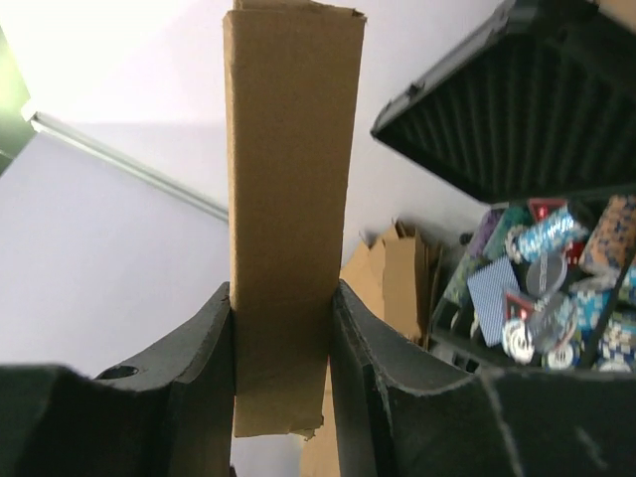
**between the spot at pixel <555, 51> and the spot at pixel <108, 348> which is further from camera
Return JSON.**
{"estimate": "spot at pixel <108, 348>"}

**between the spot at pixel <149, 125> and the spot at pixel <530, 62> which is further from camera
Return JSON.**
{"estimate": "spot at pixel <149, 125>"}

**between the spot at pixel <194, 226> and the spot at pixel <377, 429> which is further from camera
Return JSON.**
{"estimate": "spot at pixel <194, 226>"}

**the spot at pixel <546, 319> further than 72 cm from cam
Return JSON.**
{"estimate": false}

**How far apart, point to point, are the spot at pixel <377, 429> and the spot at pixel <530, 62>, in cm? Return JSON.**
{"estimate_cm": 34.4}

**How far do you reckon the spot at pixel <108, 348> is from the spot at pixel <194, 226>, in cm? Return JSON.**
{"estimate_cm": 34.2}

**The spot at pixel <555, 51> and the spot at pixel <546, 319>: distance, in cm? Return JSON.**
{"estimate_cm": 23.9}

